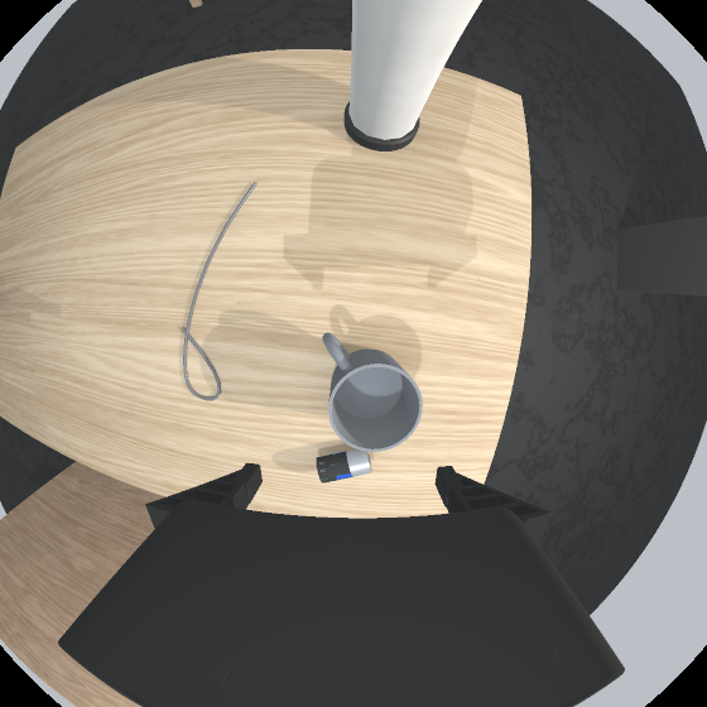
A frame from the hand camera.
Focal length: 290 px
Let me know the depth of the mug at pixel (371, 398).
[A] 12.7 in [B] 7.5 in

A

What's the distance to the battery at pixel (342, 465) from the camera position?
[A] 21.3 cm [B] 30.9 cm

B

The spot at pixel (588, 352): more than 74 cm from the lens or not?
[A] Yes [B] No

A

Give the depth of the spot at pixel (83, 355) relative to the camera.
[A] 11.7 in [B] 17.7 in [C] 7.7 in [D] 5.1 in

A

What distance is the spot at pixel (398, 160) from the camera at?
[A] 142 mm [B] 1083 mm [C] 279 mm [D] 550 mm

C

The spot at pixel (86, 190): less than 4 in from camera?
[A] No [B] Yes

A

